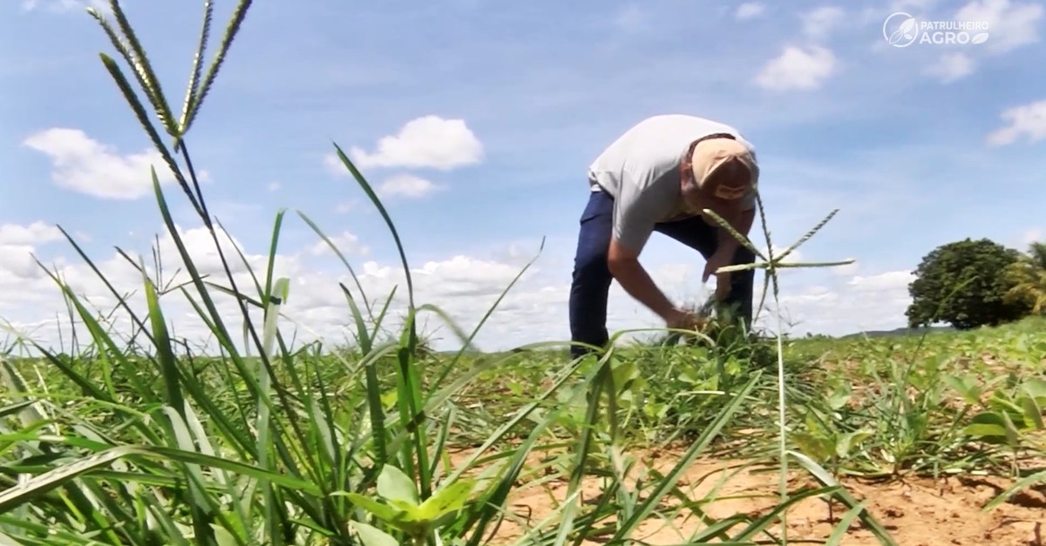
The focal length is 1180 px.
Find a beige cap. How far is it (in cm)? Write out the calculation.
Location: (715, 161)
Endpoints: (700, 142), (743, 196)
Size in pixels = sqrt((743 - 700)^2 + (196 - 142)^2) = 69 px
Real size ≈ 25.0 cm
Depth = focal length * real size / size in pixels = 1180 * 25.0 / 69 = 427.5 cm
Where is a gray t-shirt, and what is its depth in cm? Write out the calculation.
Location: (652, 172)
Endpoints: (614, 235), (702, 118)
Size in pixels = sqrt((702 - 614)^2 + (235 - 118)^2) = 146 px
Real size ≈ 56.2 cm
Depth = focal length * real size / size in pixels = 1180 * 56.2 / 146 = 454.2 cm
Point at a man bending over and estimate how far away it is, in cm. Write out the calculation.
Location: (669, 207)
Endpoints: (570, 352), (727, 125)
Size in pixels = sqrt((727 - 570)^2 + (352 - 125)^2) = 276 px
Real size ≈ 107.7 cm
Depth = focal length * real size / size in pixels = 1180 * 107.7 / 276 = 460.5 cm
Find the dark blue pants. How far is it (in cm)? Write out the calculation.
Location: (601, 277)
Endpoints: (574, 279), (750, 252)
Size in pixels = sqrt((750 - 574)^2 + (279 - 252)^2) = 178 px
Real size ≈ 73.5 cm
Depth = focal length * real size / size in pixels = 1180 * 73.5 / 178 = 487.2 cm
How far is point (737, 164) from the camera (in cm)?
428.9
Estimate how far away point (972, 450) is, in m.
2.723
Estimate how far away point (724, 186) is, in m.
4.288
